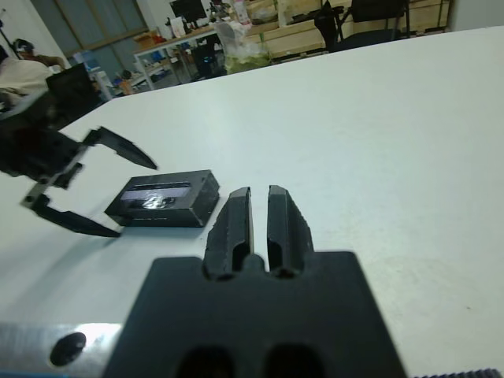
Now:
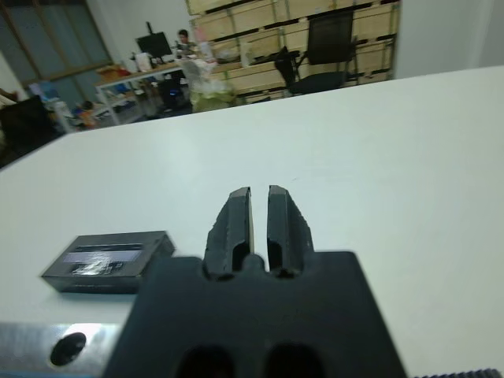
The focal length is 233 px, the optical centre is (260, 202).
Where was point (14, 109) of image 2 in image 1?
[61, 77]
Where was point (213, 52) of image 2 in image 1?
[249, 12]
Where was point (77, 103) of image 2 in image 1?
[116, 73]
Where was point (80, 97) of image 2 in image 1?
[119, 66]
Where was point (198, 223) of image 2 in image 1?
[240, 171]
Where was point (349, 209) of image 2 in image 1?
[397, 158]
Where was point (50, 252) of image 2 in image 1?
[108, 194]
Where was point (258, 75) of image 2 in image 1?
[296, 35]
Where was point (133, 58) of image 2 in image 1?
[168, 24]
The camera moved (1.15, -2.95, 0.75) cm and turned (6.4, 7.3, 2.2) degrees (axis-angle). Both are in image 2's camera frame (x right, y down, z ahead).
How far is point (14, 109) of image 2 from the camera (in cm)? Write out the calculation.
In image 1: (61, 77)
Lens distortion: too large to triangulate
Depth by eye ≈ 135.6 cm
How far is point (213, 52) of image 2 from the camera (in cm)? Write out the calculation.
In image 1: (249, 12)
Lens distortion: small
Corrected for the turn = (249, 12) rotated by (-6.4, -7.3, -2.2) degrees = (215, 50)
Parallax in x = 215 - 213 = 2 px, too small to triangulate
Depth by eye ≈ 277.0 cm
